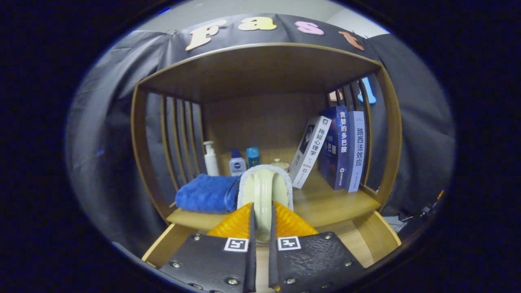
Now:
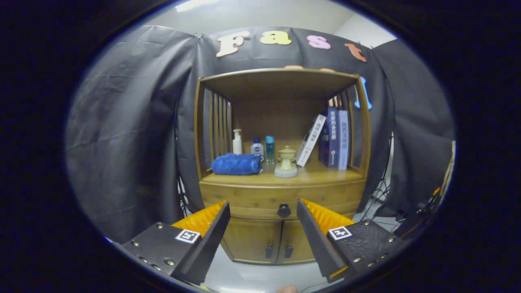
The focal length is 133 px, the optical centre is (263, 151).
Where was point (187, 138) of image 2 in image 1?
[155, 153]
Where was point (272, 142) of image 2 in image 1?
[256, 156]
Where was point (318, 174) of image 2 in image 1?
[321, 203]
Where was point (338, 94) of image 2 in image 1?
[345, 86]
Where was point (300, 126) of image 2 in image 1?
[293, 129]
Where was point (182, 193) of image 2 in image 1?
hidden
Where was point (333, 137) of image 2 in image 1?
[342, 150]
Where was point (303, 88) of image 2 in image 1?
[297, 77]
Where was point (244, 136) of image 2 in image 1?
[220, 148]
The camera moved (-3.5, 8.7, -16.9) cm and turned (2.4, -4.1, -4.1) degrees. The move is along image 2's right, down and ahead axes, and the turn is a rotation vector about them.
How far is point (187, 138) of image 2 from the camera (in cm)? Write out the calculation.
Match in image 1: (155, 153)
Lens distortion: too large to triangulate
Depth ~ 73.0 cm
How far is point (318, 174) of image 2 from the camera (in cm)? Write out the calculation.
Match in image 1: (321, 203)
Lens distortion: too large to triangulate
Depth ~ 42.8 cm
